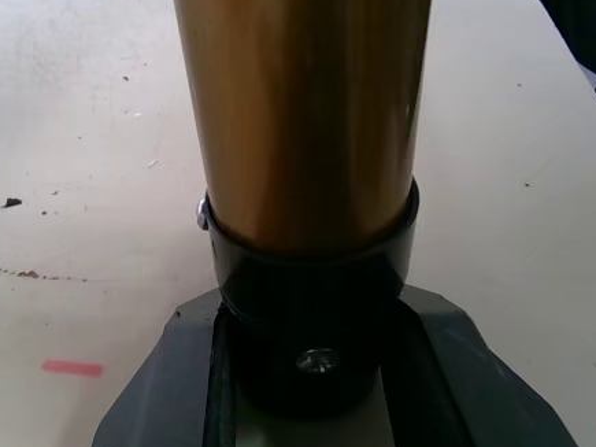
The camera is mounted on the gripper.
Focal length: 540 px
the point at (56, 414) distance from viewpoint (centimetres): 9.0
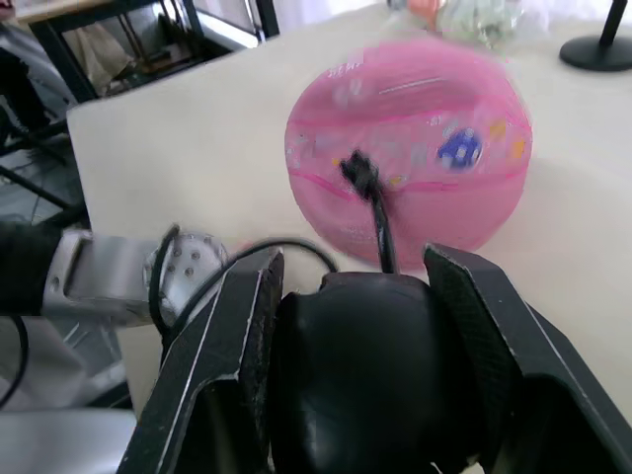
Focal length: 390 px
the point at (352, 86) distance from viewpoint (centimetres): 24.4
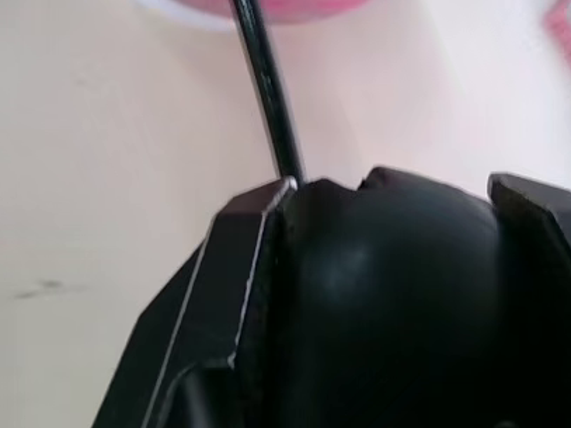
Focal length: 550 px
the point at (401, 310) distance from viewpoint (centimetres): 7.1
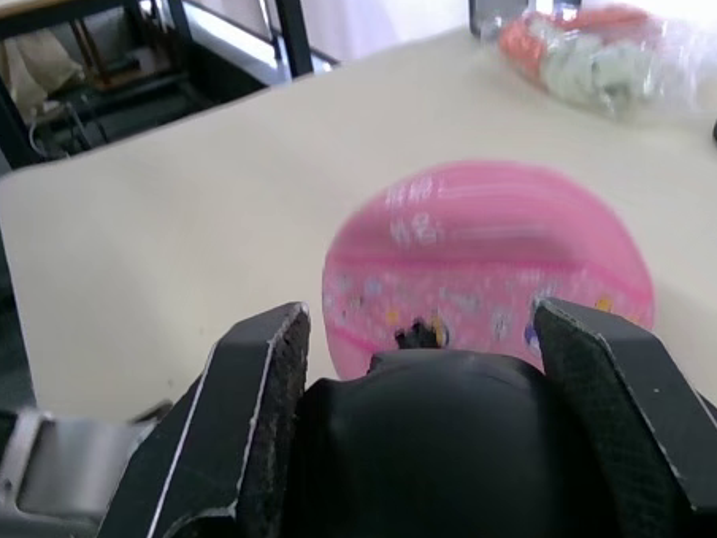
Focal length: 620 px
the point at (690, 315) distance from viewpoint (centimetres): 43.6
